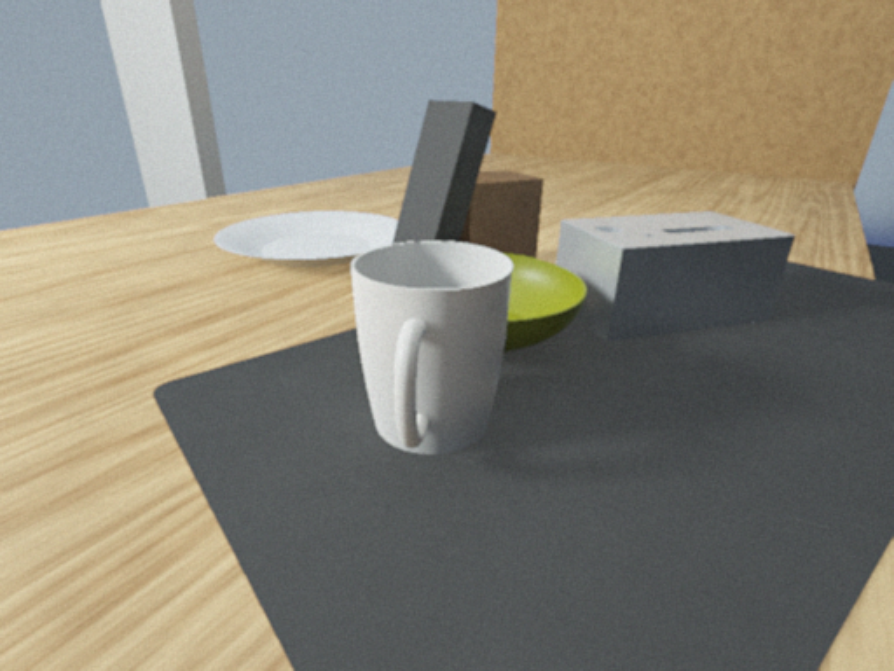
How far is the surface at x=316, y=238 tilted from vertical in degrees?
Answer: 88
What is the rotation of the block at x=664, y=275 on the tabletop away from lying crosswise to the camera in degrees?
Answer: 16
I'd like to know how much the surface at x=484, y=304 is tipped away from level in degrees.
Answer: 89
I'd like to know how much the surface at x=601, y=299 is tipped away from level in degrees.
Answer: 90
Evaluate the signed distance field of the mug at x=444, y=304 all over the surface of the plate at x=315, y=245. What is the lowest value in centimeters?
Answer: 24.4
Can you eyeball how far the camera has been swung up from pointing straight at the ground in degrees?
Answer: 64
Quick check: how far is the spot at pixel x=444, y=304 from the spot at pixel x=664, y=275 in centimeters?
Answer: 24.4
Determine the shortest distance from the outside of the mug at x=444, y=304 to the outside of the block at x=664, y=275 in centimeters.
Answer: 13.7
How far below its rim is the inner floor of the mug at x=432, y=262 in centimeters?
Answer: 9.7
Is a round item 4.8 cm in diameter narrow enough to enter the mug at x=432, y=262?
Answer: Yep
